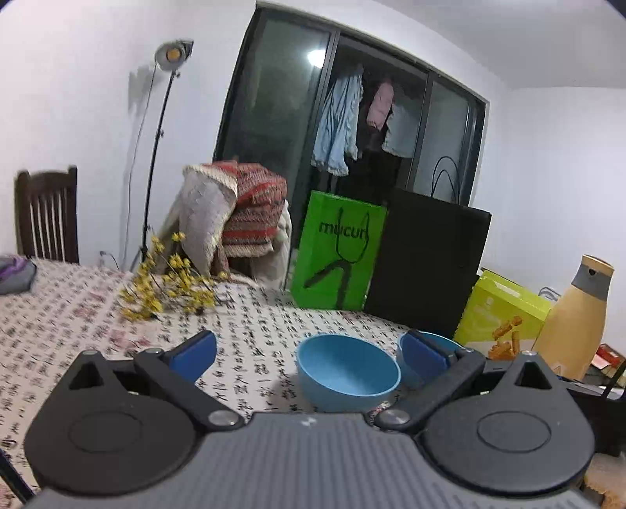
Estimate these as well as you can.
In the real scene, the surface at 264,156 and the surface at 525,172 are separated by 253.5 centimetres, point to point.
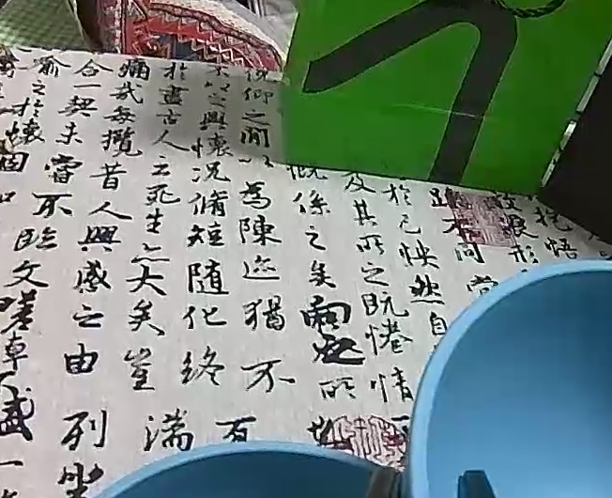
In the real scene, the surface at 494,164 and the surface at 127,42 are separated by 42.9 centimetres, point to point.
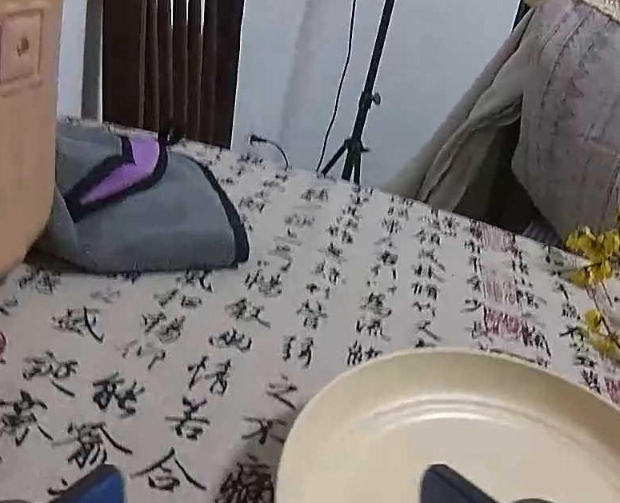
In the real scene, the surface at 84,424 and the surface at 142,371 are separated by 4.2 centimetres, point to point.
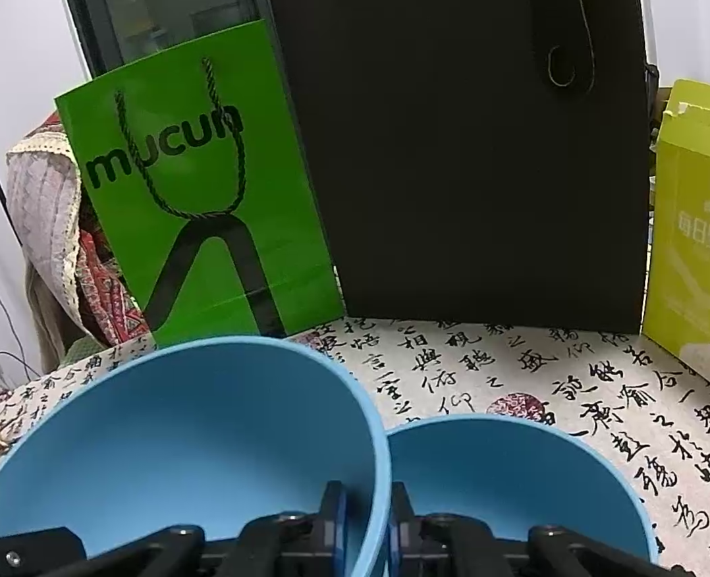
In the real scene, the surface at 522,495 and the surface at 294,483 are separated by 11.5 centimetres, point to point.
